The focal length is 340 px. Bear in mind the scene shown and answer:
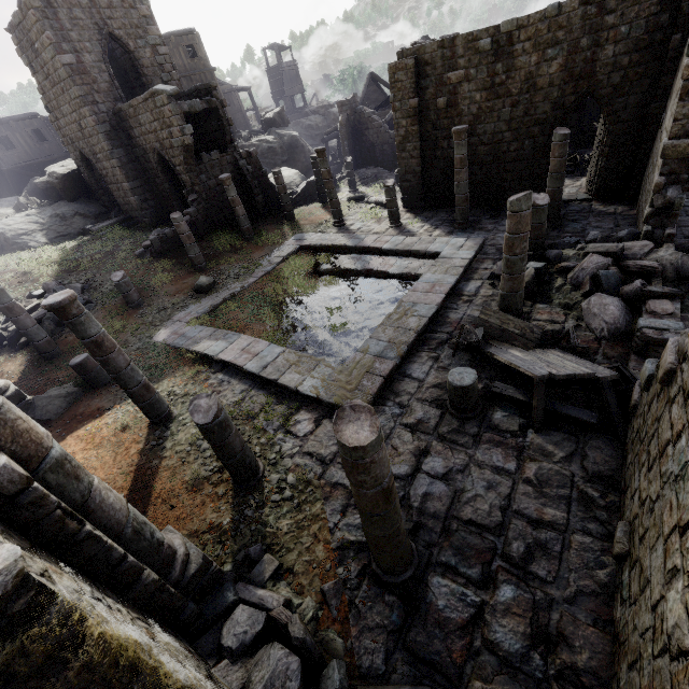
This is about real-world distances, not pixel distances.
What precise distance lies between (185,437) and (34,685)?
661cm

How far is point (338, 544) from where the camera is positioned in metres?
5.86

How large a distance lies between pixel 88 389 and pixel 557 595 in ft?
41.2

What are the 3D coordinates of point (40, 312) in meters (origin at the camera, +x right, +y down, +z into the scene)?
(-12.20, -1.27, 13.82)

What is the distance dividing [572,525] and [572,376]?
251 centimetres

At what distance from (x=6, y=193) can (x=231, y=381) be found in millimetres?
34535

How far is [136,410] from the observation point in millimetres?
9531

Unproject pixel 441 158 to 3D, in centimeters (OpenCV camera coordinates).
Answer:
(482, -918, 1703)

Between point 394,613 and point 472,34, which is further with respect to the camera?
point 472,34

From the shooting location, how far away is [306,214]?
71.4 ft

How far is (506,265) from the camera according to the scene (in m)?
8.47

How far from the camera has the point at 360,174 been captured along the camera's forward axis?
88.9 feet

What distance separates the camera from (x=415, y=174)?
17.9 m

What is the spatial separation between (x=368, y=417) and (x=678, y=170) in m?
11.6

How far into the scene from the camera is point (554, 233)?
43.2 ft

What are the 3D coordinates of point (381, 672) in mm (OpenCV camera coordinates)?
(479, 4226, 4441)

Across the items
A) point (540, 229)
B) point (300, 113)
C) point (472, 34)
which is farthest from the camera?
point (300, 113)

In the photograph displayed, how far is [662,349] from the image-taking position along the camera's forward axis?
700 centimetres

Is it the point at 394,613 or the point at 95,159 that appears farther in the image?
the point at 95,159

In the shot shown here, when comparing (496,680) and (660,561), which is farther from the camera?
(496,680)

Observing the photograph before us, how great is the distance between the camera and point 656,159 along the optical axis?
1043cm

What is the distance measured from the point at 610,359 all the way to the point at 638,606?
5.52 m

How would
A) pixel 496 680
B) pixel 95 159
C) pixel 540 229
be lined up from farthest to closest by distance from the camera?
1. pixel 95 159
2. pixel 540 229
3. pixel 496 680
